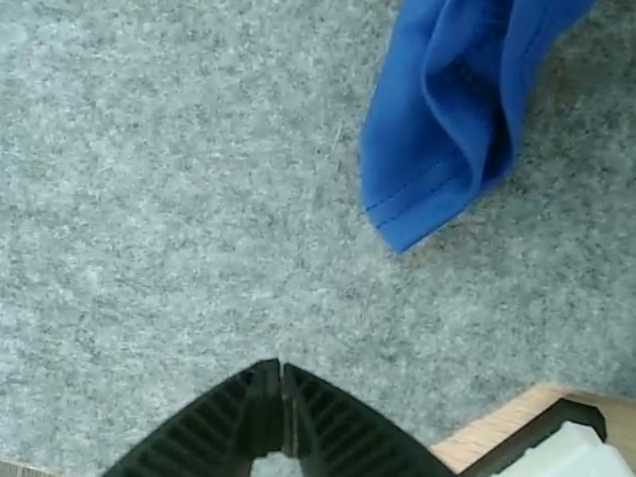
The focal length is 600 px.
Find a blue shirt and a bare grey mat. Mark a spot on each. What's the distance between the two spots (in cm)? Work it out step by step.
Blue shirt: pixel (466, 88), depth ≈ 15.4 cm
Bare grey mat: pixel (93, 153), depth ≈ 18.7 cm
Difference across the image ≈ 10.8 cm
Depth difference = 18.7 - 15.4 = 3.3 cm
Total distance = √(difference across the image² + depth difference²) = √(10.8² + 3.3²) = 11.3 cm
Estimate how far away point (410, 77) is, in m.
0.156
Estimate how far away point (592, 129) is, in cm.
17.4
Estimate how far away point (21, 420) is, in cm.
22.2
